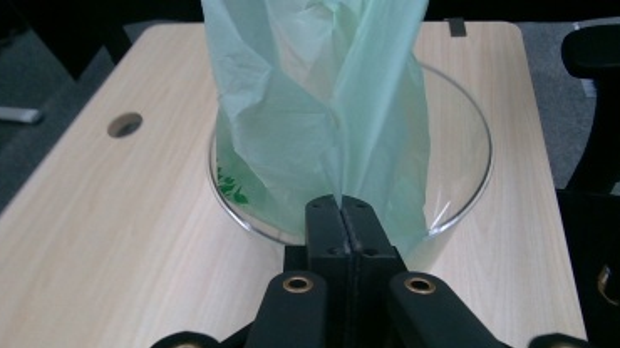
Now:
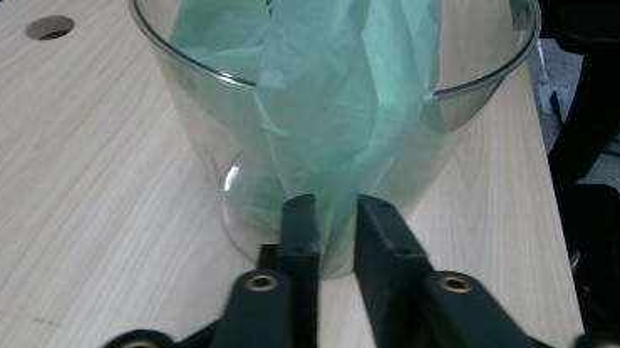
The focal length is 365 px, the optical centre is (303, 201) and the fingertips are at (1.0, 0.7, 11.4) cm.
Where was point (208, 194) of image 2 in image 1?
[266, 264]
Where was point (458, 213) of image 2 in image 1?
[475, 258]
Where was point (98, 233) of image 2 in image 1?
[189, 302]
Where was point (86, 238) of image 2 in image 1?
[181, 306]
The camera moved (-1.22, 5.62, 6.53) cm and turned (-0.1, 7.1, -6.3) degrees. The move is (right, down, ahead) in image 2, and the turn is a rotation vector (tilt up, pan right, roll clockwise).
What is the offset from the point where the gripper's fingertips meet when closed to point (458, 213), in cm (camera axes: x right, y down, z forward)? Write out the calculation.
In image 1: (475, 258)
Lens distortion: small
With the camera's turn undone = (475, 258) rotated by (0.1, -7.1, 6.3) degrees = (416, 270)
Parallax in y = 270 - 213 = 57 px
Pixels from centre = 270 - 201 = 69 px
Depth = (focal length * move down - pixels from centre * move ahead) / parallax = (365 * 5.62 - 69 * 6.53) / 57 = (2051.3 - 450.57) / 57 = 1600.73 / 57 = 28.1 cm
Right of the camera = (x - centre x) * depth / focal length = (458 - 303) * 28.1 / 365 = 11.9 cm
Down from the camera = (y - centre y) * depth / focal length = (213 - 201) * 28.1 / 365 = 0.9 cm
Offset = (right, down, depth) - fingertips = (11.9, 0.9, 28.1) - (1.0, 0.7, 11.4) = (10.9, 0.2, 16.7) cm
Between the fingers? no
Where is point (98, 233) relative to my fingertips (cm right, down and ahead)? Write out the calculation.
In image 1: (189, 302)
Lens distortion: small
With the camera's turn undone = (189, 302) rotated by (0.1, -7.1, 6.3) degrees = (126, 290)
Parallax in y = 290 - 233 = 57 px
Pixels from centre = 290 - 201 = 89 px
Depth = (focal length * move down - pixels from centre * move ahead) / parallax = (365 * 5.62 - 89 * 6.53) / 57 = (2051.3 - 581.17) / 57 = 1470.13 / 57 = 25.8 cm
Right of the camera = (x - centre x) * depth / focal length = (98 - 303) * 25.8 / 365 = -14.5 cm
Down from the camera = (y - centre y) * depth / focal length = (233 - 201) * 25.8 / 365 = 2.3 cm
Offset = (right, down, depth) - fingertips = (-14.5, 2.3, 25.8) - (1.0, 0.7, 11.4) = (-15.5, 1.6, 14.4) cm
Between the fingers? no
